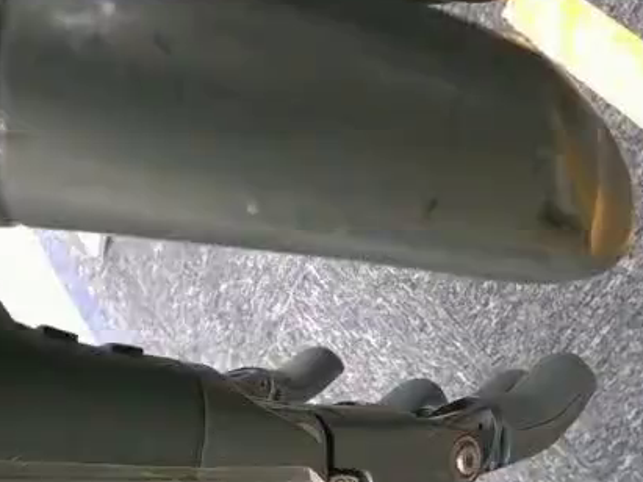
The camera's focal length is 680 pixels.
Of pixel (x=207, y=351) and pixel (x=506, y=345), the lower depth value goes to pixel (x=506, y=345).
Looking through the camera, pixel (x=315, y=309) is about 920 mm away.
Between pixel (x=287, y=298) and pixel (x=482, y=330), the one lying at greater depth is pixel (x=287, y=298).
